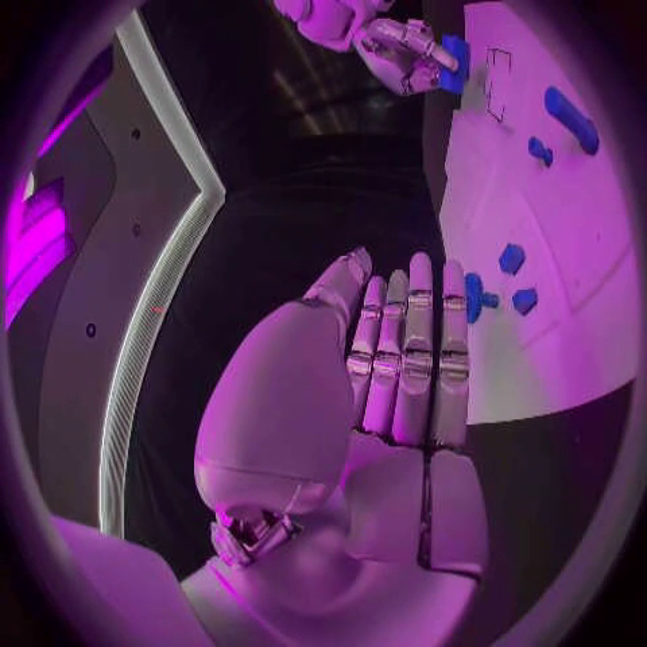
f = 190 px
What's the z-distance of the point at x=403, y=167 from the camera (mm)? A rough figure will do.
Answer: 904 millimeters
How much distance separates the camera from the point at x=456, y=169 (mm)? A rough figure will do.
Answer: 227 millimeters
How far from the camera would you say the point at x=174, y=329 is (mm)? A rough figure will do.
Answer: 1041 millimeters
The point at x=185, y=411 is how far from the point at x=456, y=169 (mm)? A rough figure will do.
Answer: 1297 millimeters
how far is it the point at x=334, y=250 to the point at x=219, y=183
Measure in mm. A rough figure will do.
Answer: 1541 millimeters
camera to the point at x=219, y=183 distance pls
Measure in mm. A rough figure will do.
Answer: 1460 millimeters
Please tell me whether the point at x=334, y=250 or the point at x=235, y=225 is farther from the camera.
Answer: The point at x=235, y=225
